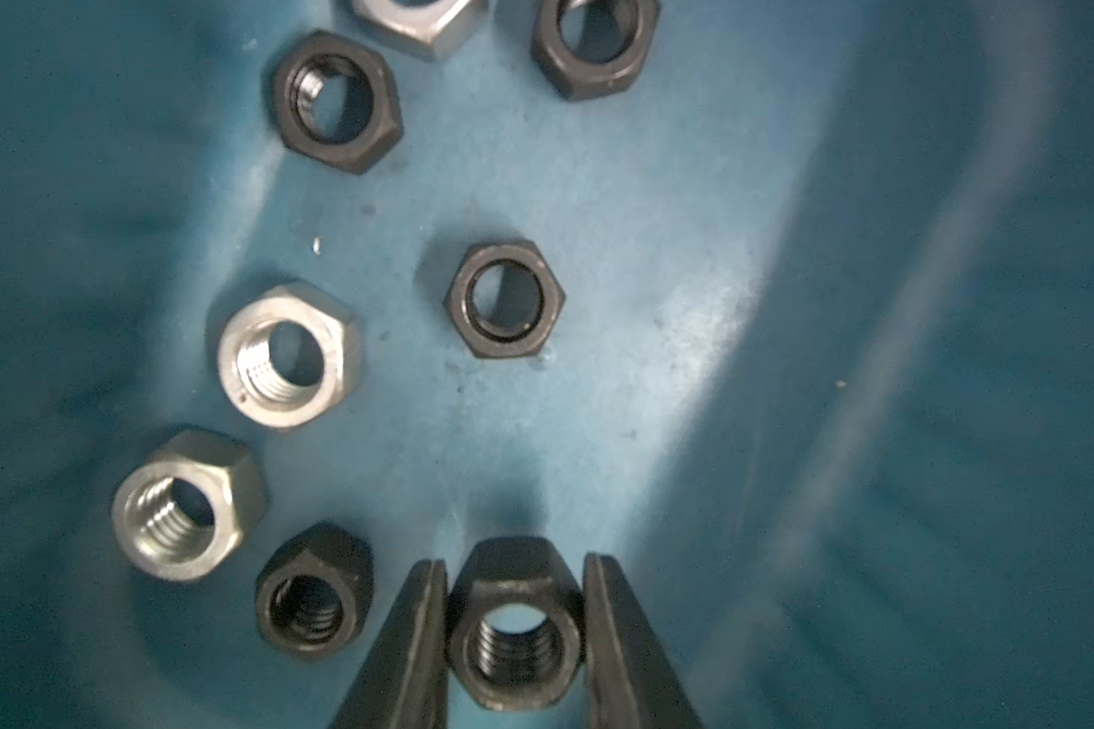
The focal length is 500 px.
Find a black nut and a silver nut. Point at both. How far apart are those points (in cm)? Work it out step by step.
Black nut: pixel (323, 57), depth ≈ 9.1 cm
Silver nut: pixel (177, 547), depth ≈ 10.4 cm
Gap in the image plane ≈ 9.6 cm
Depth gap = 10.4 - 9.1 = 1.3 cm
Distance = √(gap in the image plane² + depth gap²) = √(9.6² + 1.3²) = 9.7 cm
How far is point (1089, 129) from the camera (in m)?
0.102
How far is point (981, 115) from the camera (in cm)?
10.2
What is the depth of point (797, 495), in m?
0.111
